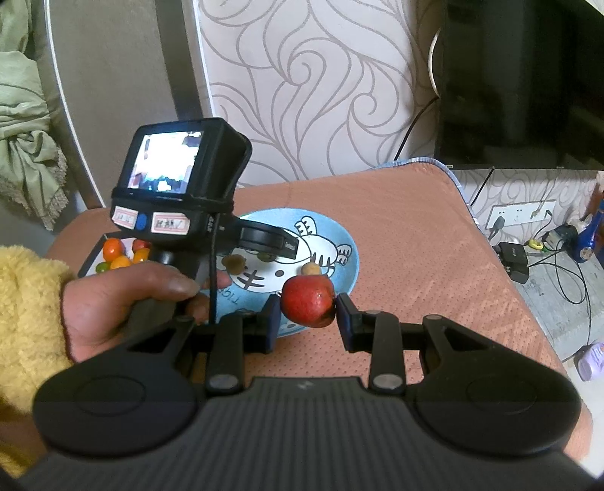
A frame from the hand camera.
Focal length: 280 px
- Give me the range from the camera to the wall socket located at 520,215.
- 0.752 meters
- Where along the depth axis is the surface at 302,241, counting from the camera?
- 0.376 meters
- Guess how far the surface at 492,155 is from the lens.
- 0.531 meters
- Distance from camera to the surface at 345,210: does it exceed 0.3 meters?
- yes
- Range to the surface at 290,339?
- 0.268 meters
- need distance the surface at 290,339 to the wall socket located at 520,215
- 0.906 meters
